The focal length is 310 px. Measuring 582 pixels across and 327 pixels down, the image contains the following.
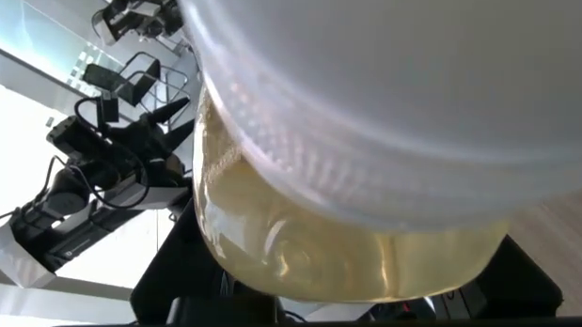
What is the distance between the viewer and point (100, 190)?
53.6cm

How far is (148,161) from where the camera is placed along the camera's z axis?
551 mm

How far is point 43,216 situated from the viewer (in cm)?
53.9

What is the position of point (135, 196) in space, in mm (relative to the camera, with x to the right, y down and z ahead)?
(-280, 60, 554)

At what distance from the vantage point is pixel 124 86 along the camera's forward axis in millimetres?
3081

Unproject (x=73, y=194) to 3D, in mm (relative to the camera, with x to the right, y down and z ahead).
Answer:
(-375, 55, 527)

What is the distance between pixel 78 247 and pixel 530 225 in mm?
713

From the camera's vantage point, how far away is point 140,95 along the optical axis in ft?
10.44

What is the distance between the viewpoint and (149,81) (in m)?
3.26

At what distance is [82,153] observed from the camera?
0.51m

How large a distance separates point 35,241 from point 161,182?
24.5 centimetres

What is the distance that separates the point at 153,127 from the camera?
1.875ft
